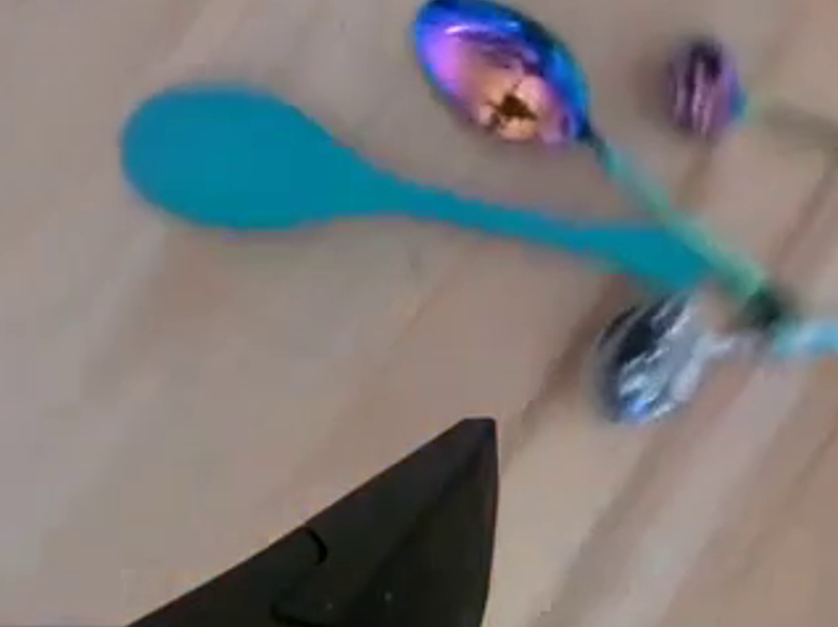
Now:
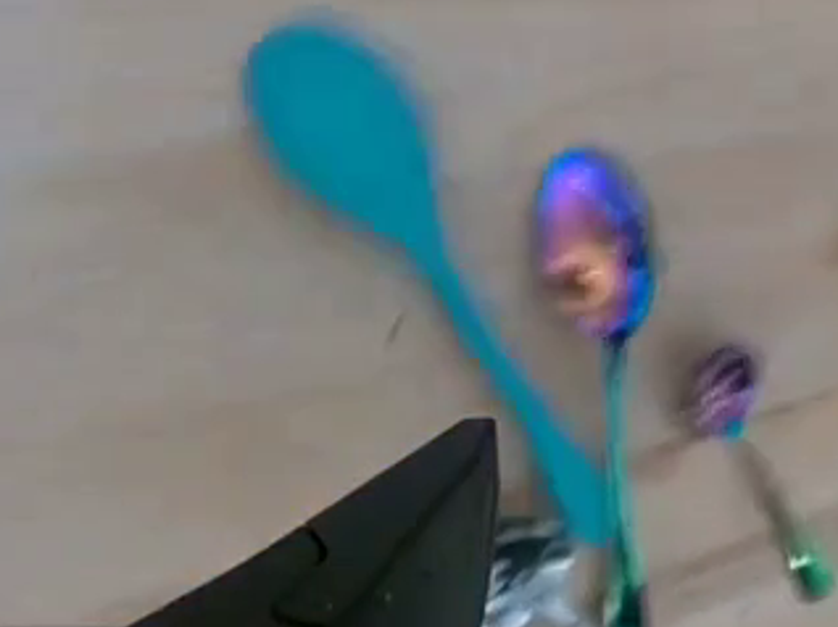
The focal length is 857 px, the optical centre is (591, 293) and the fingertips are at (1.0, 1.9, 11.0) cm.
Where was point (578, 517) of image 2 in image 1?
[668, 274]
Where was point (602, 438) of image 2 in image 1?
[637, 205]
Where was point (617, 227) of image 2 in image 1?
[507, 41]
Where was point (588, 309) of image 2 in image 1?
[541, 122]
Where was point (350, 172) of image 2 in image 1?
[273, 188]
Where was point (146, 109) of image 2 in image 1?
[100, 266]
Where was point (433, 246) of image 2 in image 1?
[386, 188]
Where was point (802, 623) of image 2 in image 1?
out of view
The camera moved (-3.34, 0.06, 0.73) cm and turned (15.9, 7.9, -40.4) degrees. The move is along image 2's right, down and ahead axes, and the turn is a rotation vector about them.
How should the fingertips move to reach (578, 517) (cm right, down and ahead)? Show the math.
In image 1: (668, 274)
Lens distortion: small
Without the rotation = (668, 274) rotated by (-15.9, -7.9, 40.4) degrees = (470, 513)
Parallax in x = 470 - 578 = -108 px
Pixels from centre = 470 - 591 = -121 px
Depth = (focal length * move right - pixels from centre * move ahead) / parallax = (857 * (-3.34) - (-121) * 0.73) / (-108) = (-2862.38 - (-88.33)) / (-108) = -2774.05 / (-108) = 25.7 cm
Right of the camera = (x - centre x) * depth / focal length = (578 - 591) * 25.7 / 857 = -0.4 cm
Down from the camera = (y - centre y) * depth / focal length = (517 - 293) * 25.7 / 857 = 6.7 cm
Offset = (right, down, depth) - fingertips = (-0.4, 6.7, 25.7) - (1.0, 1.9, 11.0) = (-1.4, 4.8, 14.7) cm
Would closing now pinch that exact spot? no
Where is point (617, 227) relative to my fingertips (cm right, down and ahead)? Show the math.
In image 1: (507, 41)
Lens distortion: small
Without the rotation = (507, 41) rotated by (-15.9, -7.9, 40.4) degrees = (501, 232)
Parallax in x = 501 - 617 = -116 px
Pixels from centre = 501 - 591 = -90 px
Depth = (focal length * move right - pixels from centre * move ahead) / parallax = (857 * (-3.34) - (-90) * 0.73) / (-116) = (-2862.38 - (-65.7)) / (-116) = -2796.68 / (-116) = 24.1 cm
Right of the camera = (x - centre x) * depth / focal length = (617 - 591) * 24.1 / 857 = 0.7 cm
Down from the camera = (y - centre y) * depth / focal length = (227 - 293) * 24.1 / 857 = -1.9 cm
Offset = (right, down, depth) - fingertips = (0.7, -1.9, 24.1) - (1.0, 1.9, 11.0) = (-0.3, -3.8, 13.1) cm
Would closing now pinch that exact spot? no
